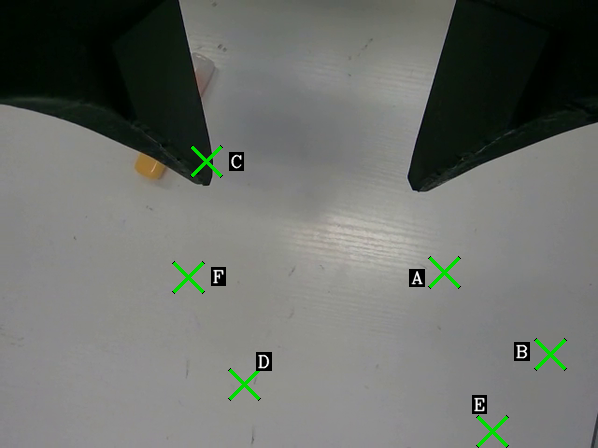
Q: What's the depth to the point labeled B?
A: 0.323 meters
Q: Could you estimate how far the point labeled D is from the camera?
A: 0.335 meters
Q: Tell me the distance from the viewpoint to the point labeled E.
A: 0.326 meters
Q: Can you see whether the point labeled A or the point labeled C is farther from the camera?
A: the point labeled A
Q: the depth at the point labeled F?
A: 0.336 meters
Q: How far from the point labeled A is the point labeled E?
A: 0.151 meters
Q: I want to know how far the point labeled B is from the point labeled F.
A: 0.333 meters
